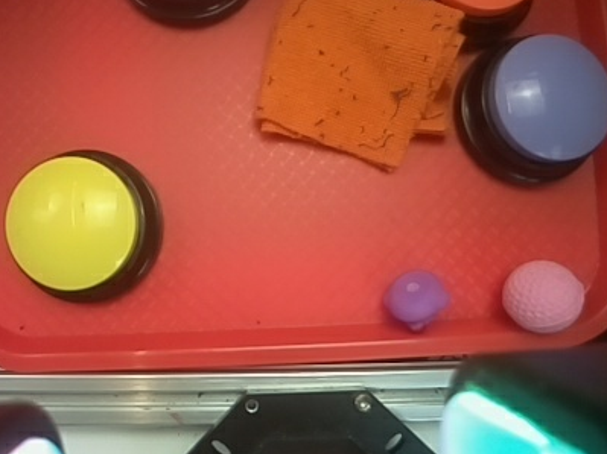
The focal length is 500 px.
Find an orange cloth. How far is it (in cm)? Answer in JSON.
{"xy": [359, 59], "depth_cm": 27.3}
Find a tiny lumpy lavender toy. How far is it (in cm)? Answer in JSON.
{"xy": [419, 295], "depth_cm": 26.9}
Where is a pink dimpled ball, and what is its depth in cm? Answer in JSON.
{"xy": [545, 295], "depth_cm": 26.0}
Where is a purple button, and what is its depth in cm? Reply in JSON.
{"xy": [548, 99], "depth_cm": 26.4}
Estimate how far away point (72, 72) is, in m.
0.294
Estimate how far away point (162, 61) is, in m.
0.294
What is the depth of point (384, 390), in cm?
28.1
